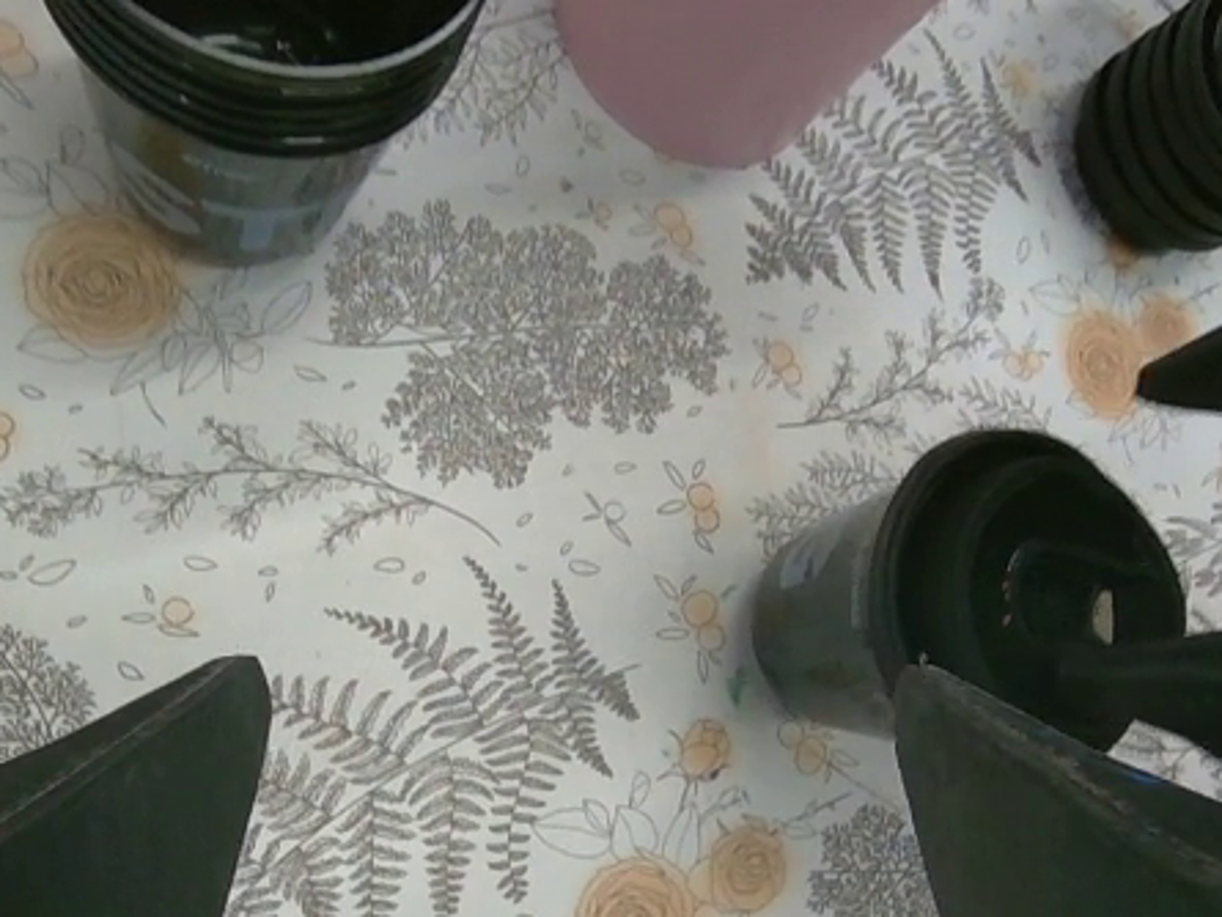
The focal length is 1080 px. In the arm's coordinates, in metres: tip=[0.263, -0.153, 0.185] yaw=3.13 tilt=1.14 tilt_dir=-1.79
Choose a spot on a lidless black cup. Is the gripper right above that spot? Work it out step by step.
Lidless black cup: at (1003, 555)
Spot straight below the gripper: (348, 742)
Offset right in the image ≈ 0.133 m
Offset up in the image ≈ 0.042 m
Image right, in the arm's axes = (cos(yaw), sin(yaw)) = (cos(3.13), sin(3.13)) = (-1.000, 0.012)
Image up, in the arm's axes = (-sin(yaw), cos(yaw)) = (-0.012, -1.000)
Move = offset right × image right + offset up × image up = 0.133 × (-1.000, 0.012) + 0.042 × (-0.012, -1.000) = (-0.134, -0.040) m
New position = tip + move = (0.263, -0.153) + (-0.134, -0.040) = (0.129, -0.193) m
Distance to move = √((-0.134)² + (-0.040)²) = 0.140 m
Lined up (within 0.02 m)? 0.140 ≥ 0.02, so no
